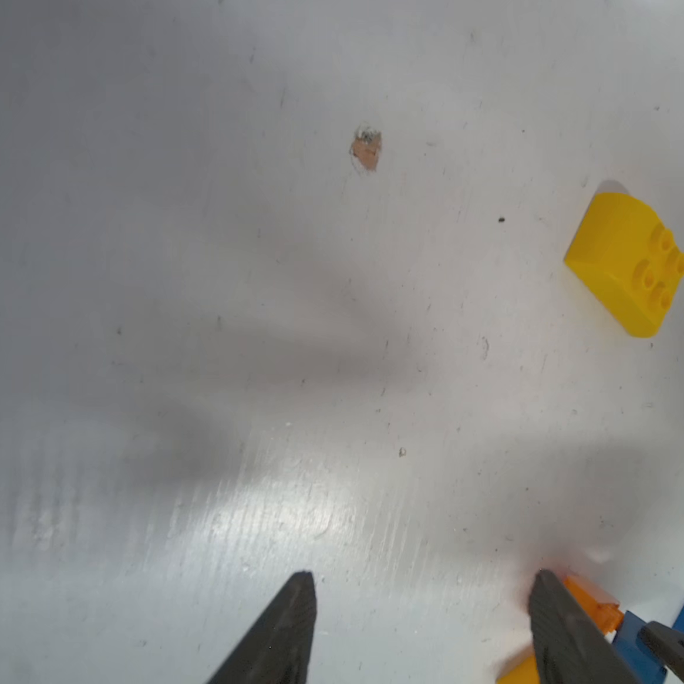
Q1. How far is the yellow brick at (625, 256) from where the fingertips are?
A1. The gap is 14.3 cm.

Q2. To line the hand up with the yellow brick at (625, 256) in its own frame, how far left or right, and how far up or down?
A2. The gripper should go 9.2 cm to the right and 4.8 cm up.

